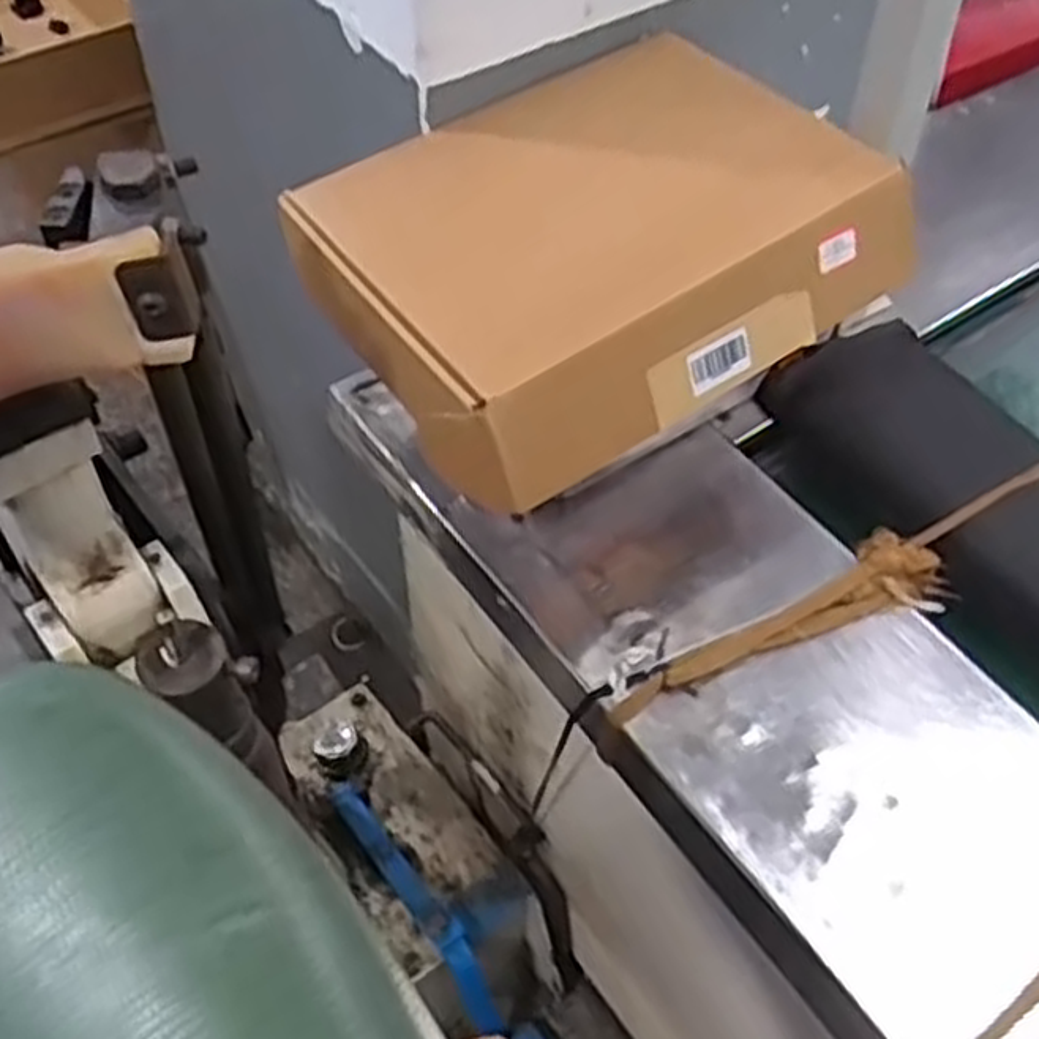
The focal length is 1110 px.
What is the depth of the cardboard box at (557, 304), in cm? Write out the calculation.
Edge pixels: (418, 438), (906, 170)
Actual size ≈ 39.0 cm
Size in pixels = √((906 − 418)² + (438 − 170)²) = 557 px
Distance = focal length × actual size ÷ size in pixels = 1110 × 39.0 ÷ 557 = 77.7 cm
